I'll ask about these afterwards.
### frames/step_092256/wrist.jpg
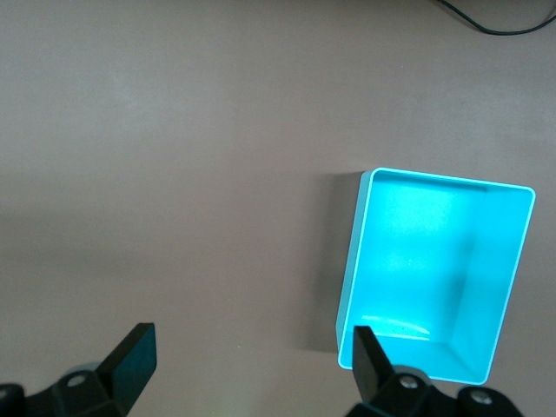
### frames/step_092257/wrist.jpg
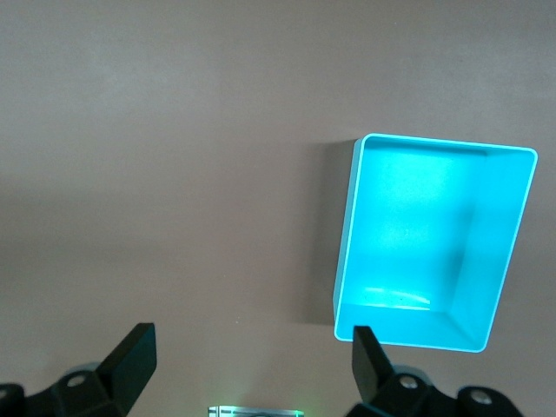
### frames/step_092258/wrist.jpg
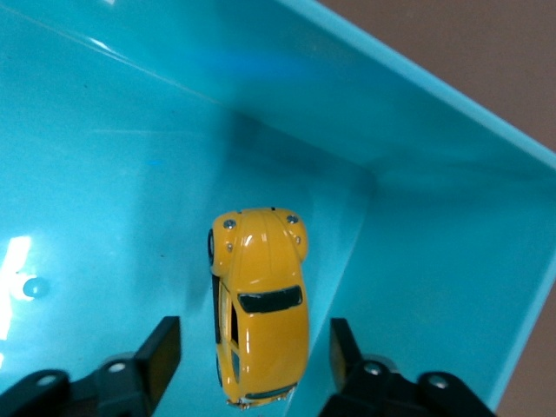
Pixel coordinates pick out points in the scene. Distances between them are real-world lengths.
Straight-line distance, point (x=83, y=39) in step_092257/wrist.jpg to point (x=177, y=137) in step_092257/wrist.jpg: 205 mm.
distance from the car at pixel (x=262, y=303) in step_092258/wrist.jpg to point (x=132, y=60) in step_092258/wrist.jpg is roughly 122 mm
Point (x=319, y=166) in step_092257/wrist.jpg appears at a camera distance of 561 mm.
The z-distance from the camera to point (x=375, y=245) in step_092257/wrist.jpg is 593 mm.
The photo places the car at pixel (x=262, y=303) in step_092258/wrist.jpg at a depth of 153 mm.
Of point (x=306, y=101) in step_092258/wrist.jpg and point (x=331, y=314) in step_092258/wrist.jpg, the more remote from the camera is point (x=331, y=314) in step_092258/wrist.jpg.
